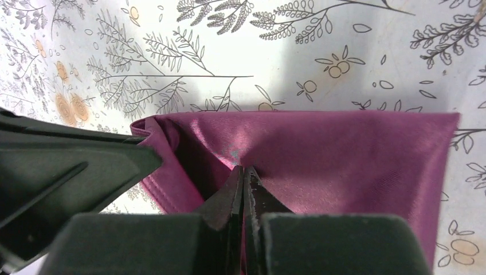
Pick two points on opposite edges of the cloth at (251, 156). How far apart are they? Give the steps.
Real size ≈ 14.2 cm
Edges: (146, 138), (441, 190)
Size in the image = sqrt((441 - 146)^2 + (190 - 138)^2) = 300 px
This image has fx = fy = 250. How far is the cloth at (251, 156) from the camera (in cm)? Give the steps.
Depth = focal length * real size / size in the image = 250 * 14.2 / 300 = 11.8 cm
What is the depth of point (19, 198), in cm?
12.1
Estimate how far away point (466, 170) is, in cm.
9.3
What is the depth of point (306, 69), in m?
0.111
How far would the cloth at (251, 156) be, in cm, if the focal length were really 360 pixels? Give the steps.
Depth = focal length * real size / size in the image = 360 * 14.2 / 300 = 17.0 cm
